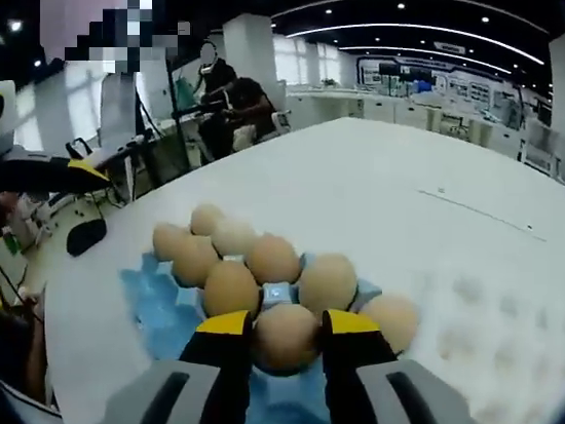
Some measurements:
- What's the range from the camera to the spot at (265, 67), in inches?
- 141.9 in.
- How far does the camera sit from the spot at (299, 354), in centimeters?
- 8.8 cm.
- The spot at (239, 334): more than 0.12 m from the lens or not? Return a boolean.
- False
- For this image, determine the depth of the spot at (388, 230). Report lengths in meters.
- 0.242 m.
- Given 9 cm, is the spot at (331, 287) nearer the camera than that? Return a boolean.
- False
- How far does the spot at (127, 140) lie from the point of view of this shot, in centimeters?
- 37.0 cm.
